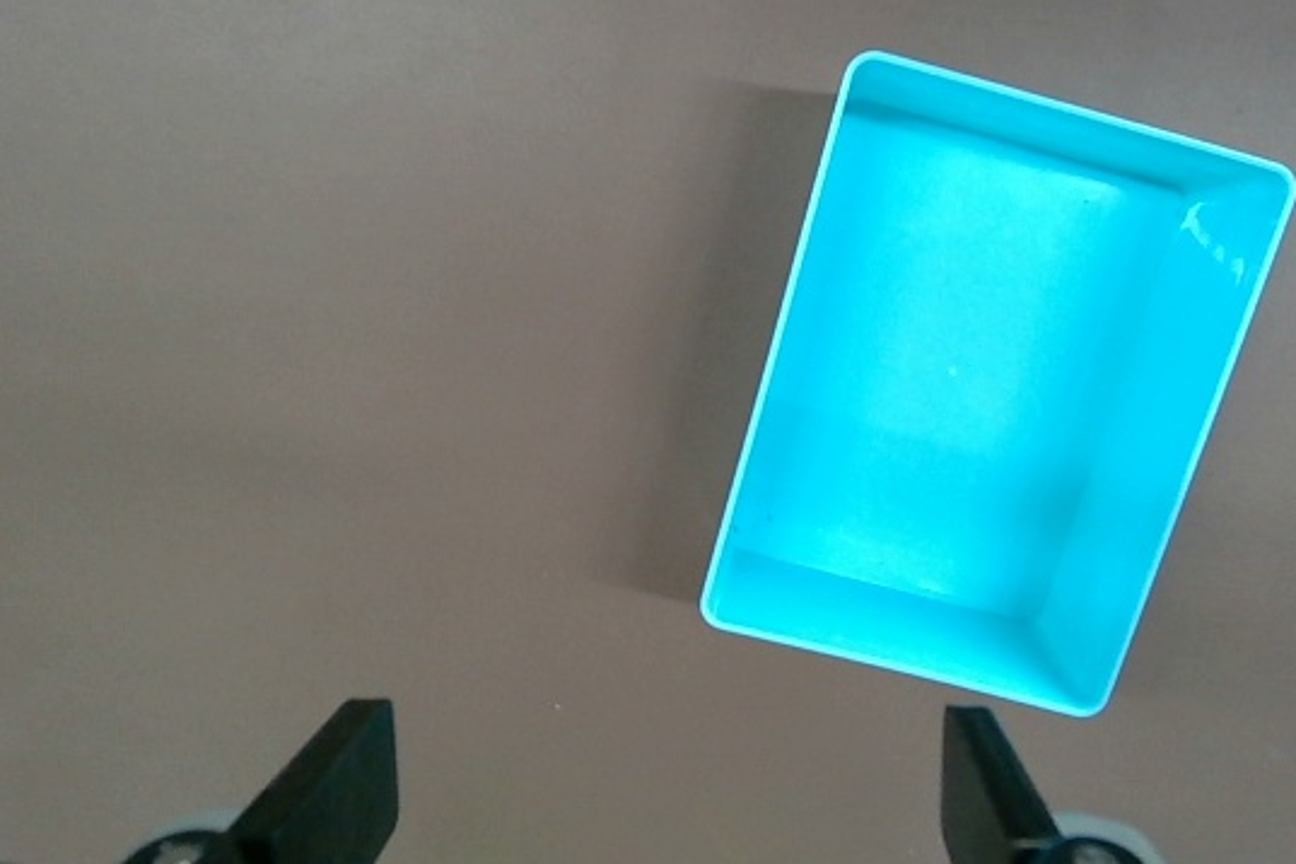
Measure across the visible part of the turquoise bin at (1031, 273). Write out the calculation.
True span: about 25.2 cm
Edges: (775, 333), (1201, 450)
Span in pixels = sqrt((1201 - 775)^2 + (450 - 333)^2) = 442 px
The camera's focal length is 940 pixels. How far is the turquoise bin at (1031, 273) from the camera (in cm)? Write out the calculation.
Depth = focal length * true span / span in pixels = 940 * 25.2 / 442 = 53.6 cm
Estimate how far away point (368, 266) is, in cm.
58.8
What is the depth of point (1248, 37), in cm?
55.5
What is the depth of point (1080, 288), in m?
0.583
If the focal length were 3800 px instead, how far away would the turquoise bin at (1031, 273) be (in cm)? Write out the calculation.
Depth = focal length * true span / span in pixels = 3800 * 25.2 / 442 = 216.7 cm
